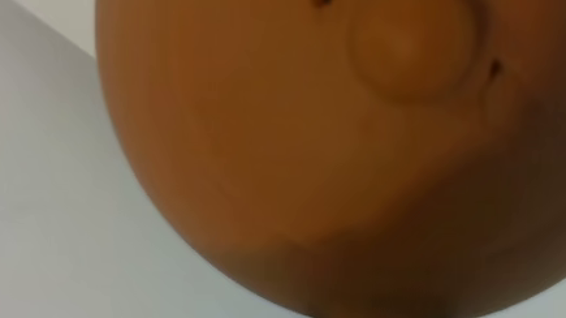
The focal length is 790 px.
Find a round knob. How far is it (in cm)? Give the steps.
Pixel: (414, 46)
Endpoints: (368, 3), (463, 75)
Size in pixels = √((463 − 368)² + (75 − 3)²) = 119 px
Actual size ≈ 1.4 cm
Depth = focal length × actual size / size in pixels = 790 × 1.4 / 119 = 9.3 cm
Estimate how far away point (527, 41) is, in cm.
9.2
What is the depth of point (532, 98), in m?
0.094
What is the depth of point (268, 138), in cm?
9.5
